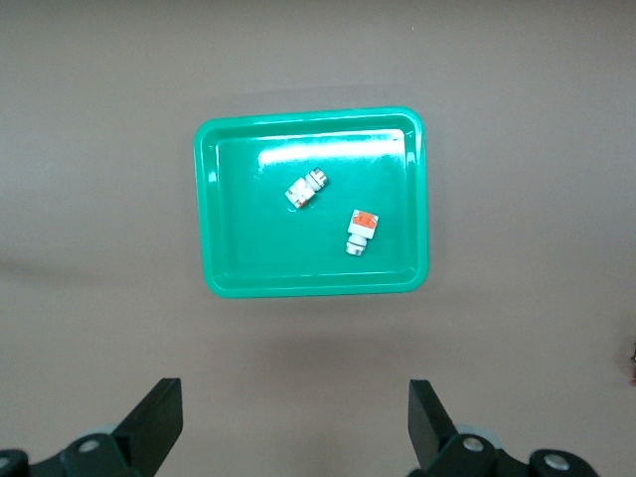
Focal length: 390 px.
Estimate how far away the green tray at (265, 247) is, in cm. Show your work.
True size ~ 32.9 cm
Opposite edges: (199, 208), (425, 198)
Size in pixels = sqrt((425 - 199)**2 + (208 - 198)**2) = 226 px
Distance from the camera = focal length * true size / size in pixels = 390 * 32.9 / 226 = 56.8 cm
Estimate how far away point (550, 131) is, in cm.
55.0
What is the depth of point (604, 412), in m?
0.58
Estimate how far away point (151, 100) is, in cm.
58.5
